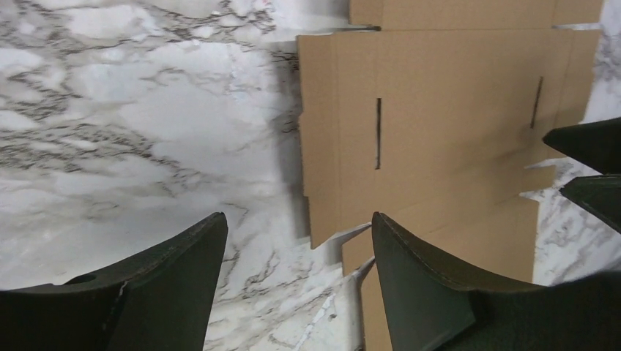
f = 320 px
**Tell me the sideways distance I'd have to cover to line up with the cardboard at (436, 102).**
10.1 centimetres to the right.

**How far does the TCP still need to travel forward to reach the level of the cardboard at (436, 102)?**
11.5 centimetres.

